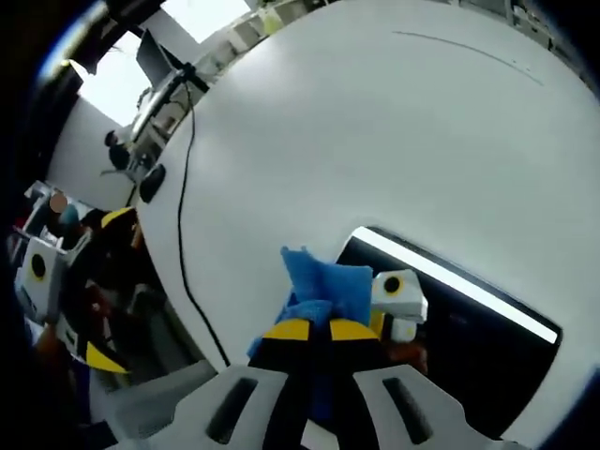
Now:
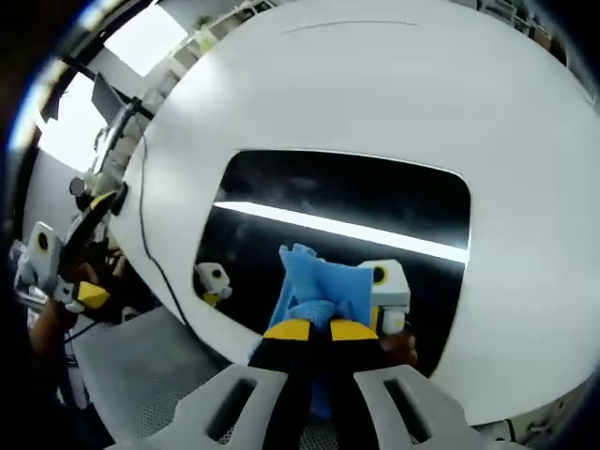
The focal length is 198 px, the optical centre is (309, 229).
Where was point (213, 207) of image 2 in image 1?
hidden
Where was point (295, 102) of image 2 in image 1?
[449, 169]
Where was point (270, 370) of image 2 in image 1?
on the gripper
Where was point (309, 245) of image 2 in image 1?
[435, 381]
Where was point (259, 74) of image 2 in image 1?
[378, 86]
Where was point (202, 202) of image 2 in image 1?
hidden
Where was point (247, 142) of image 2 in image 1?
[380, 210]
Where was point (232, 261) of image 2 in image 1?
hidden
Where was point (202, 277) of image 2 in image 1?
hidden
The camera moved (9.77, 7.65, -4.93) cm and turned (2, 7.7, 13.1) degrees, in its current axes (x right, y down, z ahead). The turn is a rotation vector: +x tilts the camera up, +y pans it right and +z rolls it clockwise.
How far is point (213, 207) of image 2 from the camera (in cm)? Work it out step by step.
In image 1: hidden, so can't triangulate
Depth by eye ≈ 18.6 cm
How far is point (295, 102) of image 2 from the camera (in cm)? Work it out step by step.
In image 1: (449, 169)
Lens distortion: too large to triangulate
Depth by eye ≈ 19.0 cm
